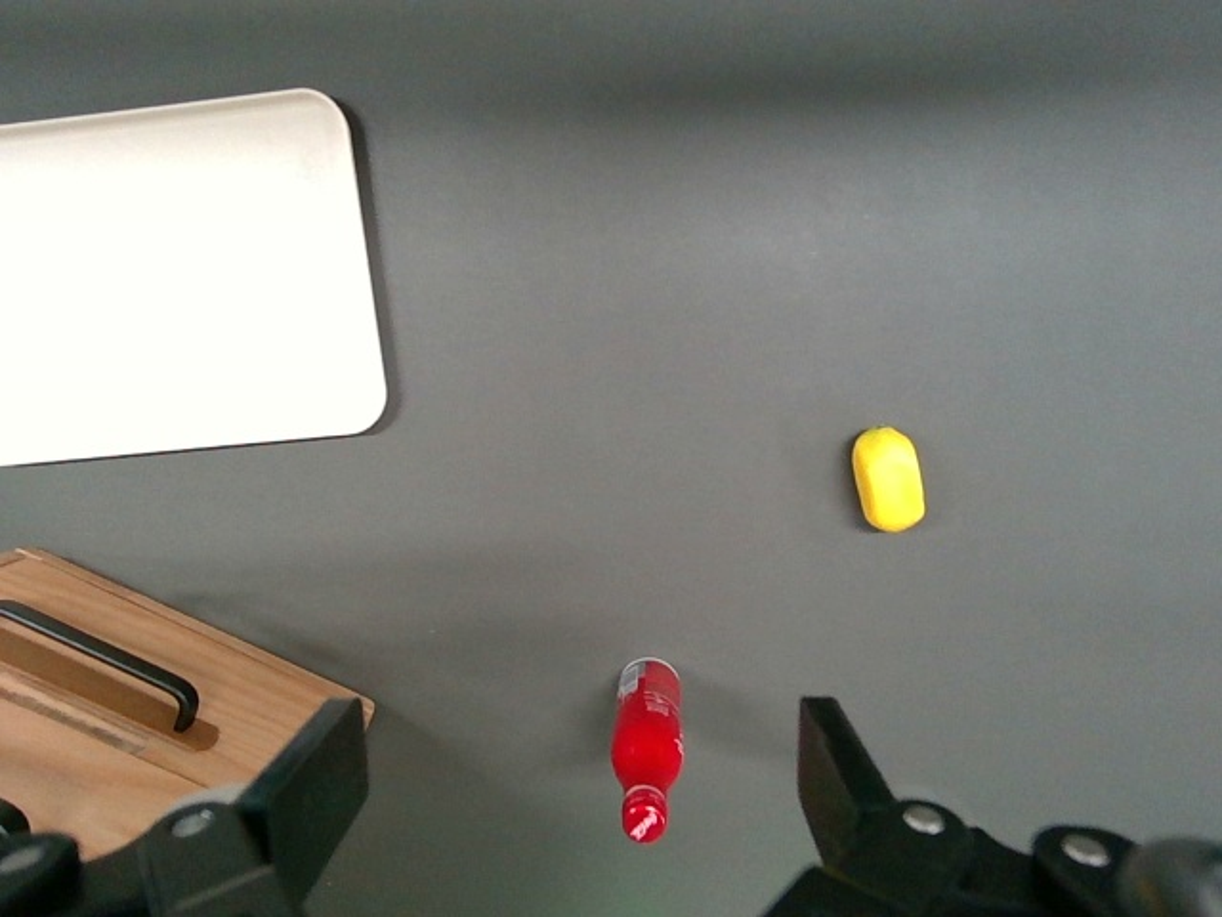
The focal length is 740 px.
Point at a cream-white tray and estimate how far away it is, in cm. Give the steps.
Pixel: (170, 268)
Opposite edges: (168, 105), (200, 450)
Size in pixels = √((200 − 168)² + (450 − 105)²) = 346 px
True size ≈ 27.0 cm
Distance from the camera = focal length × true size ÷ size in pixels = 740 × 27.0 ÷ 346 = 57.7 cm
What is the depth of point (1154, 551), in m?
0.59
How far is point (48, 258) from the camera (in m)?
0.59
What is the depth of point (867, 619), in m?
0.61
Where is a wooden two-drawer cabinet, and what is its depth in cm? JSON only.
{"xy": [132, 705], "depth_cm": 50.5}
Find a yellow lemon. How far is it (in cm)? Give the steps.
Pixel: (886, 478)
Opposite edges: (876, 426), (897, 531)
Size in pixels = √((897 − 876)² + (531 − 426)²) = 107 px
True size ≈ 8.1 cm
Distance from the camera = focal length × true size ÷ size in pixels = 740 × 8.1 ÷ 107 = 56.0 cm
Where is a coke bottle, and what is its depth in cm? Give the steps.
Pixel: (648, 744)
Opposite edges: (611, 750), (684, 750)
Size in pixels = 684 − 611 = 73 px
True size ≈ 5.1 cm
Distance from the camera = focal length × true size ÷ size in pixels = 740 × 5.1 ÷ 73 = 51.7 cm
